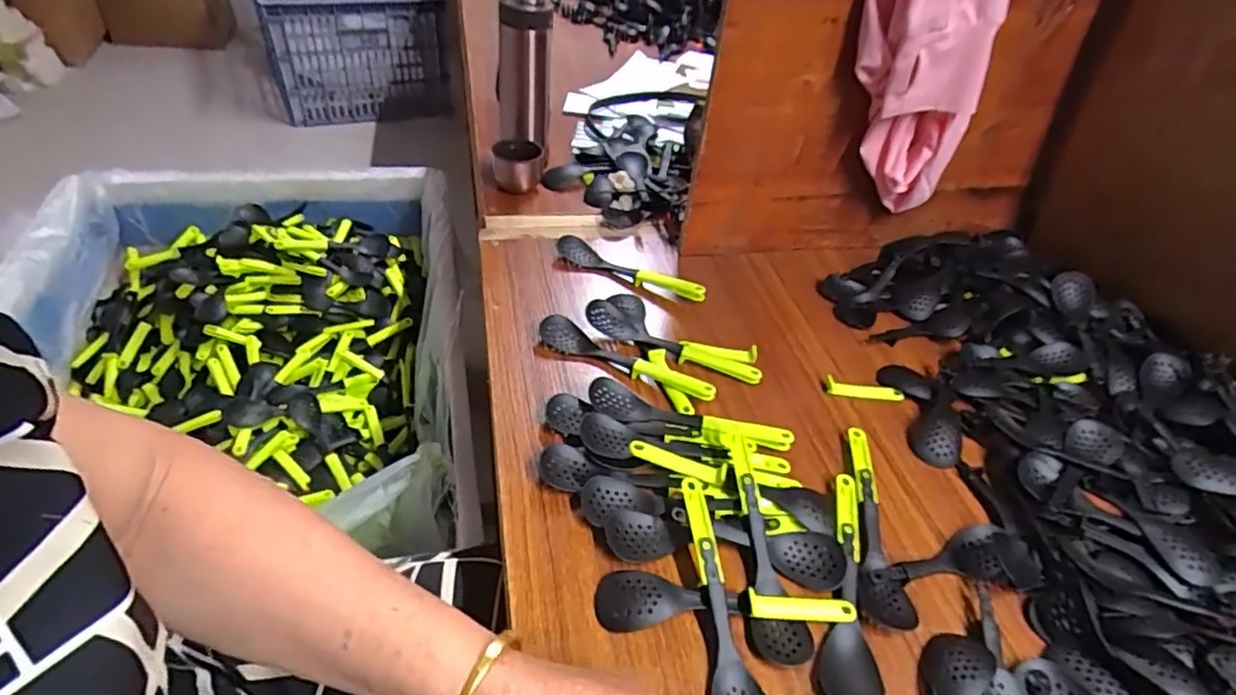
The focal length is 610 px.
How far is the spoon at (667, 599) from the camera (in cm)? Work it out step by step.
Edges: (594, 614), (848, 602)
Real size across the view ≈ 17.2 cm
Size in pixels = √((848 − 594)² + (614 − 602)²) = 254 px
Distance = focal length × real size ÷ size in pixels = 610 × 17.2 ÷ 254 = 41.3 cm
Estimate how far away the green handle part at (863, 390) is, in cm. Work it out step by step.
Edges: (822, 382), (905, 398)
Real size across the view ≈ 8.1 cm
Size in pixels = √((905 − 822)² + (398 − 382)²) = 85 px
Distance = focal length × real size ÷ size in pixels = 610 × 8.1 ÷ 85 = 58.1 cm
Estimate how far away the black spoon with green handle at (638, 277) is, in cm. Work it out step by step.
Edges: (556, 243), (704, 301)
Real size across the view ≈ 17.4 cm
Size in pixels = √((704 − 556)² + (301 − 243)²) = 159 px
Distance = focal length × real size ÷ size in pixels = 610 × 17.4 ÷ 159 = 66.8 cm
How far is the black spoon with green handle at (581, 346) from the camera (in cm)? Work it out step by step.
Edges: (540, 322), (709, 401)
Real size across the view ≈ 17.2 cm
Size in pixels = √((709 − 540)² + (401 − 322)²) = 187 px
Distance = focal length × real size ÷ size in pixels = 610 × 17.2 ÷ 187 = 56.1 cm
